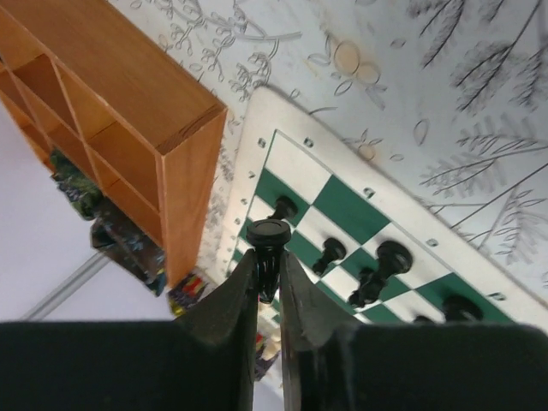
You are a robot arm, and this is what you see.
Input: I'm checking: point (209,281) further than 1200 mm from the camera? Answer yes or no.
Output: No
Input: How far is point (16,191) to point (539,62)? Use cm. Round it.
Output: 61 cm
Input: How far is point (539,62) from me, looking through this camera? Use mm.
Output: 100 mm
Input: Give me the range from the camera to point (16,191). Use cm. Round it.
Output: 52 cm
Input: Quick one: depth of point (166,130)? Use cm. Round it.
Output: 20 cm
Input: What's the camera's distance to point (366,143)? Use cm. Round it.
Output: 16 cm
